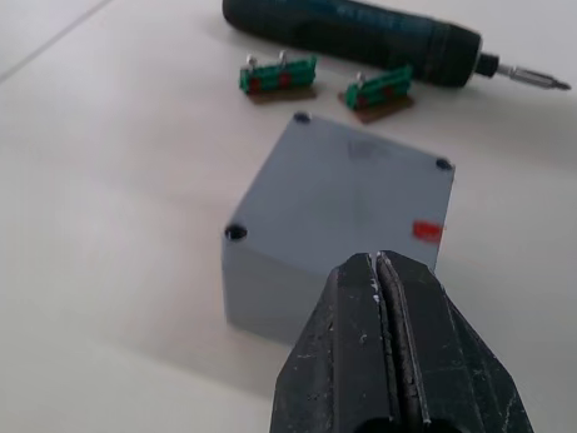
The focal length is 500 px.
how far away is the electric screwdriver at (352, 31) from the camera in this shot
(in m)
~0.31 m
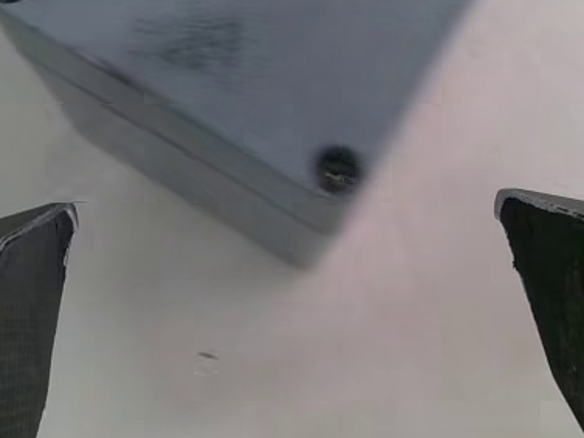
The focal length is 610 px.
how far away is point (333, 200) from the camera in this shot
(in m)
~0.09 m
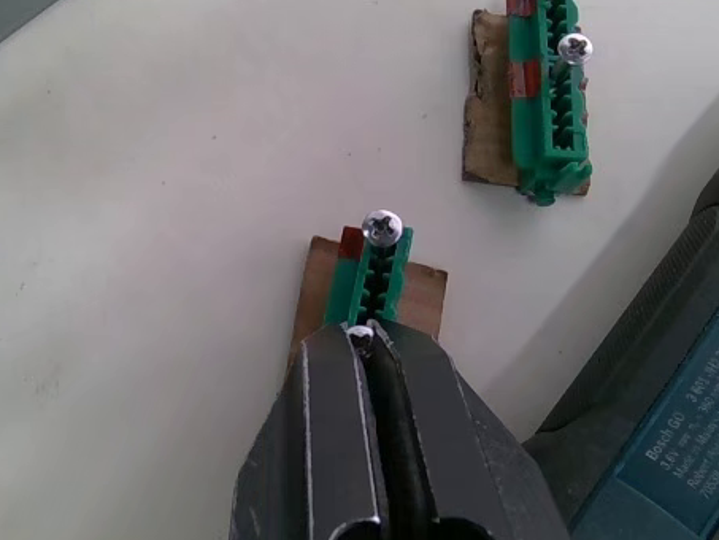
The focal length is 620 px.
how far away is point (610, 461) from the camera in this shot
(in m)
~0.09 m
